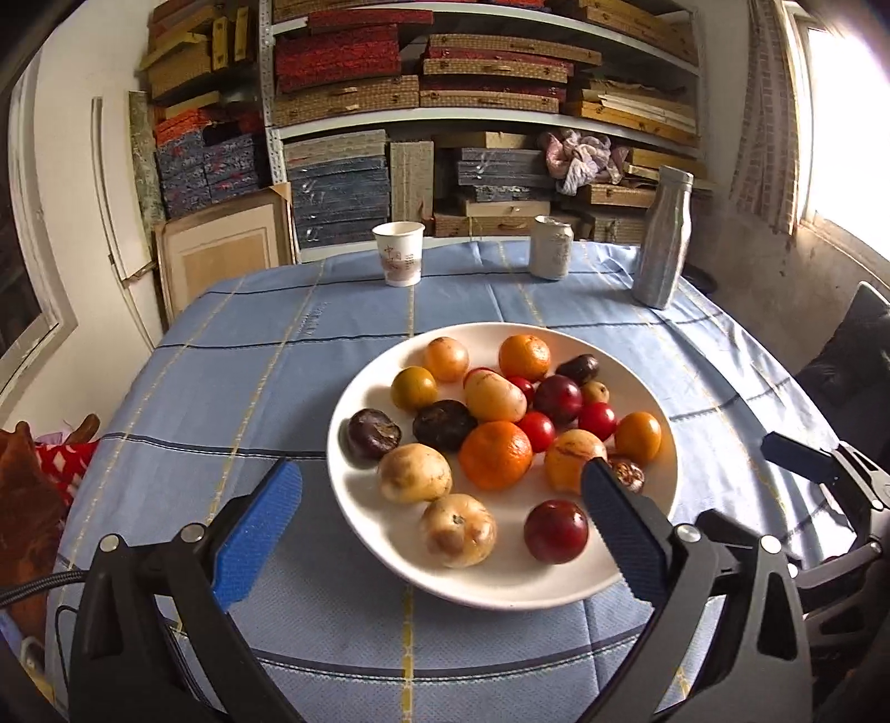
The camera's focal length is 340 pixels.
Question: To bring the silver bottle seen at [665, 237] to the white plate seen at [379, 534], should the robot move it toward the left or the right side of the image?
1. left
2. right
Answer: 1

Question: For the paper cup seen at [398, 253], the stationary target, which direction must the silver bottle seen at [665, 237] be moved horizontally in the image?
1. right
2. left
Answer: 2

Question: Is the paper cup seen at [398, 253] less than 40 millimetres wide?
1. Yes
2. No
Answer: 2

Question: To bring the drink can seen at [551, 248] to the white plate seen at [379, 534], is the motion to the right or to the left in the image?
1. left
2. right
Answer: 1

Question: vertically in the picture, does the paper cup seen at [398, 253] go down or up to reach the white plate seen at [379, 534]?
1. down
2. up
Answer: 1

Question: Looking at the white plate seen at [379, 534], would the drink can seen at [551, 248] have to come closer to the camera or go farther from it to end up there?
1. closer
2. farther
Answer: 1

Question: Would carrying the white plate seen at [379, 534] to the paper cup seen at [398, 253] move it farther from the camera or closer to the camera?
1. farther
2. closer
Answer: 1

